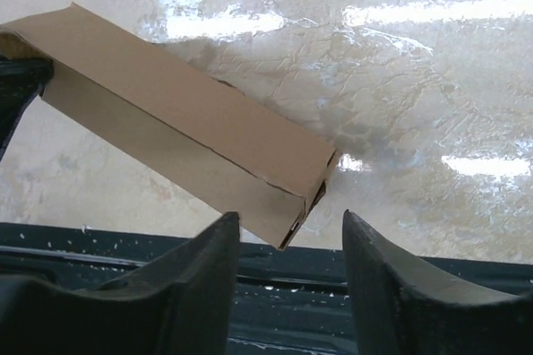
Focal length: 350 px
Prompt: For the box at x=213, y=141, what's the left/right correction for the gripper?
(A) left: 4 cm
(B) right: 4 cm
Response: (A) left: 4 cm

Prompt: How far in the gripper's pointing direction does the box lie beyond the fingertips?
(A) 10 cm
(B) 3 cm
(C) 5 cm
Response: (C) 5 cm

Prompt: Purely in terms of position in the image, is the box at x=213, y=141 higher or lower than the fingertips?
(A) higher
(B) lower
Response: (A) higher

